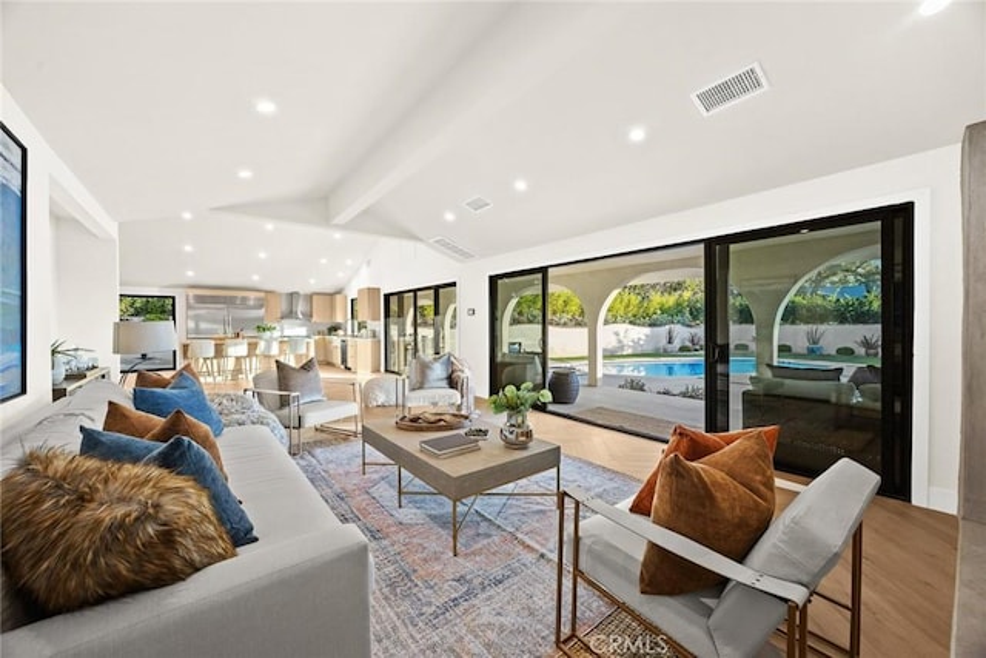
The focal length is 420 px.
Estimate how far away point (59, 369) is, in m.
2.826
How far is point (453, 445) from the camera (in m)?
2.473
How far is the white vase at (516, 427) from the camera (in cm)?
255.3
